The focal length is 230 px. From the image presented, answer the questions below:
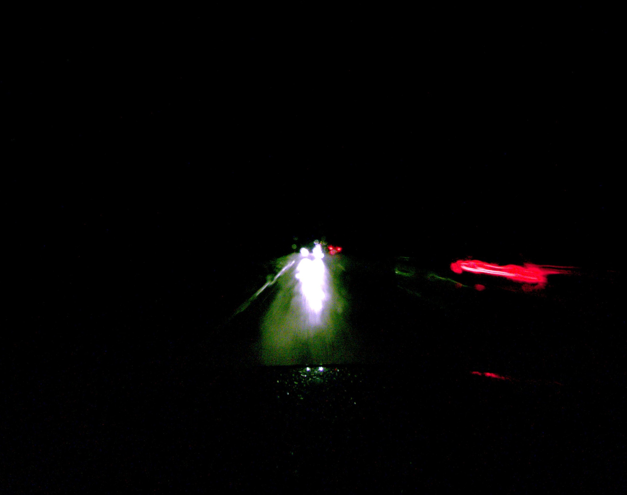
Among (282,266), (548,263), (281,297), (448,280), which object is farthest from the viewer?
(282,266)

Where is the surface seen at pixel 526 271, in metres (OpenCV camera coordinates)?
(3.01, 0.34, 3.35)

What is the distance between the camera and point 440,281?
212 inches

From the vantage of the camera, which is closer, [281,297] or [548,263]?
[548,263]

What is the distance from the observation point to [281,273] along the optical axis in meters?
13.3

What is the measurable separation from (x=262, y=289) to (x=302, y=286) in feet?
6.13

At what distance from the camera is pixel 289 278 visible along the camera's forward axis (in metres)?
11.9

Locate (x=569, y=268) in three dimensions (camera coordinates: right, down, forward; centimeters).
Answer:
(316, 26, 294)

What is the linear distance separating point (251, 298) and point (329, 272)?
7586 mm

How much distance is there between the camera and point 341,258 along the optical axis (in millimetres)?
26547

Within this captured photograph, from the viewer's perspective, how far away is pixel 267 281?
32.5 ft

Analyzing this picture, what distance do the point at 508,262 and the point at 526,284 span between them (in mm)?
608

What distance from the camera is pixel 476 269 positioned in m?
4.52

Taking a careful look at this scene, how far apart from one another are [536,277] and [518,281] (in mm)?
246

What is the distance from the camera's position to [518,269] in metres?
3.52

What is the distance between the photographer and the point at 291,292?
837cm

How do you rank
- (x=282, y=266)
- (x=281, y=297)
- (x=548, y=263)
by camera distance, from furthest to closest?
1. (x=282, y=266)
2. (x=281, y=297)
3. (x=548, y=263)

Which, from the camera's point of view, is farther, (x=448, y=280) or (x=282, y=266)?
(x=282, y=266)

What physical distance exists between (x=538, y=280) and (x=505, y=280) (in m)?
0.50

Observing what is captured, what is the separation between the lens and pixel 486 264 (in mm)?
4157

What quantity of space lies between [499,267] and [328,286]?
6024 mm

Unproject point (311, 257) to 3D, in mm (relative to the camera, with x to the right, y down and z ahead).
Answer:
(-280, 1215, 28463)
